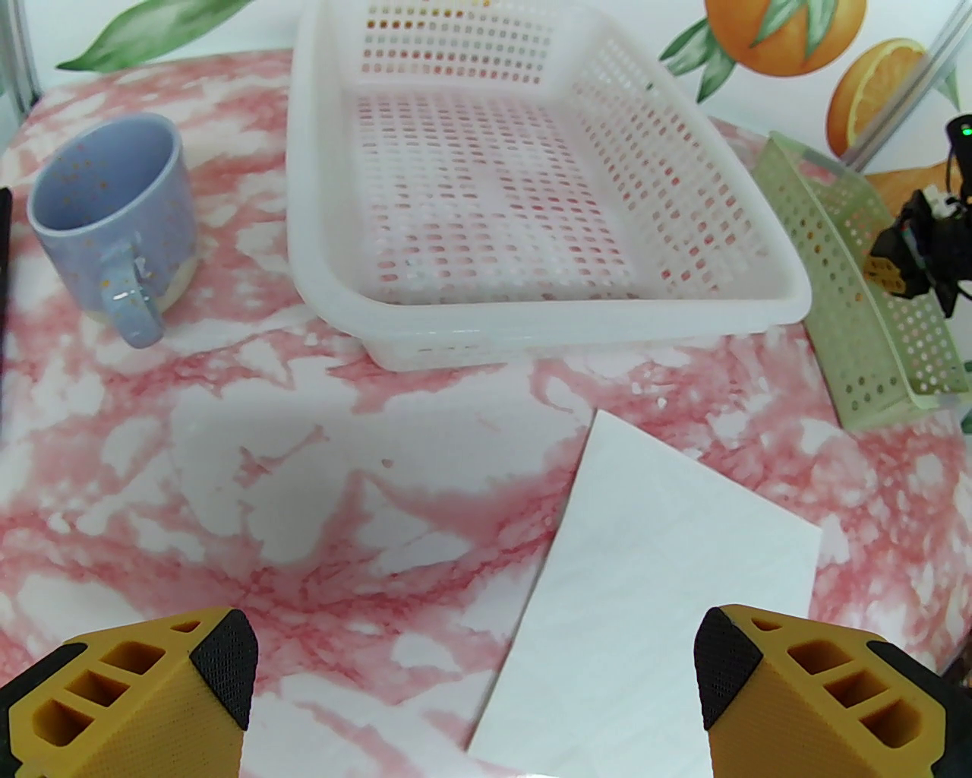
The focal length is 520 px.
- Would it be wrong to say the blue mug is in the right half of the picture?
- Yes.
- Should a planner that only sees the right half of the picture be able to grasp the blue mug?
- No.
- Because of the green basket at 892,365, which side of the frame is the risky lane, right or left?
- Right.
